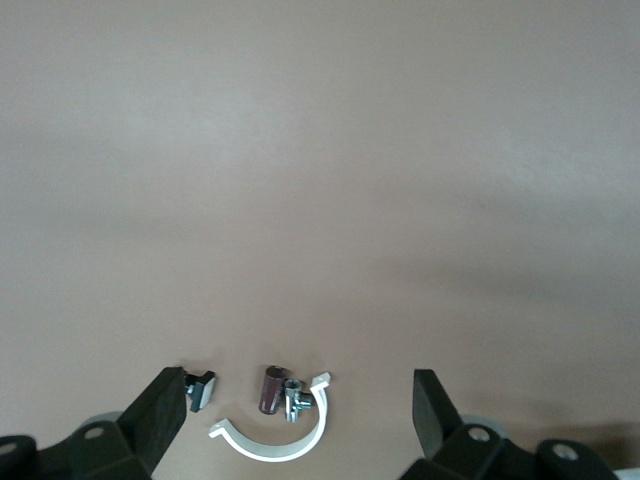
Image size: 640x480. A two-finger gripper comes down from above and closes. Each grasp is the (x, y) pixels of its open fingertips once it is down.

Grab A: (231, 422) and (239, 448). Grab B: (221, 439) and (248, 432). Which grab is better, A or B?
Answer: B

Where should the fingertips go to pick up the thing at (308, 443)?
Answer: [[280, 437], [282, 463]]

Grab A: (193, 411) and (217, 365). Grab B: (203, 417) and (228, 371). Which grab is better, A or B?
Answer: A

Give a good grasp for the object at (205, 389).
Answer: [[179, 381], [226, 393]]

